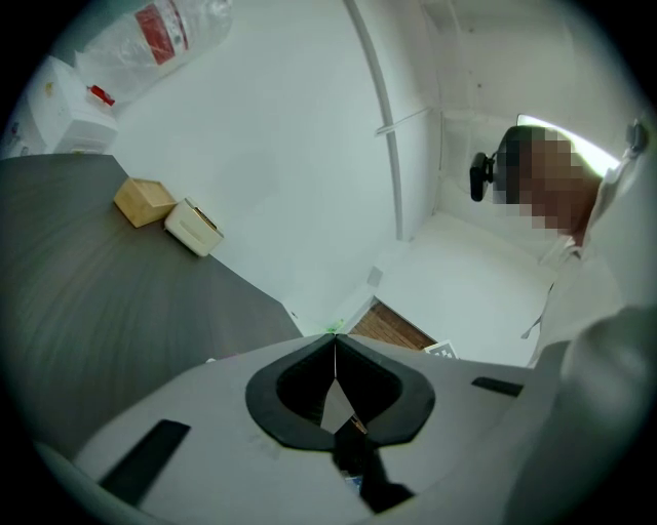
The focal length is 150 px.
Camera-wise, the point at (474, 240) or the point at (443, 336), which is closer?
Answer:
the point at (443, 336)
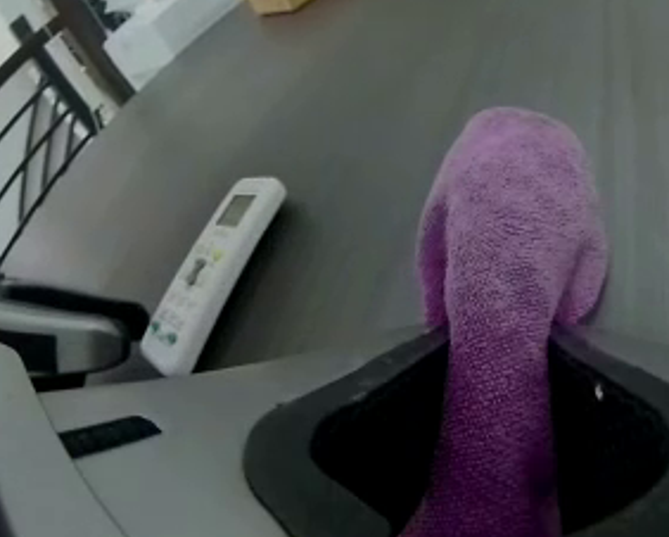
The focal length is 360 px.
Camera-wise, the point at (179, 153) or the point at (364, 108), which is closer?
Answer:
the point at (364, 108)
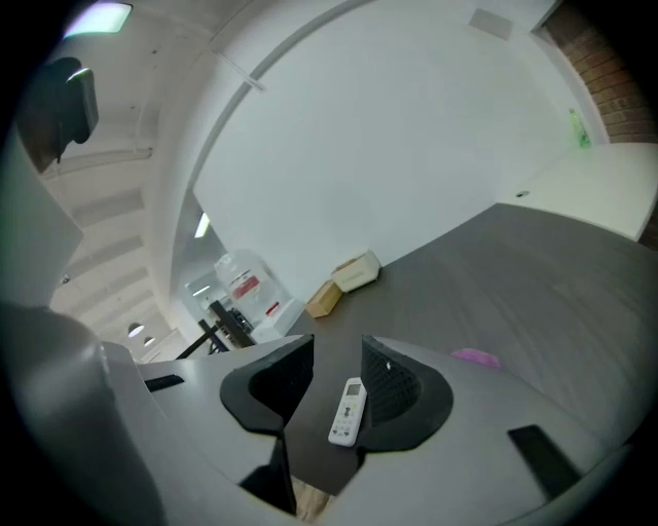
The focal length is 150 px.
Camera-wise, the point at (329, 162) or the point at (214, 250), which is closer?
Answer:
the point at (329, 162)
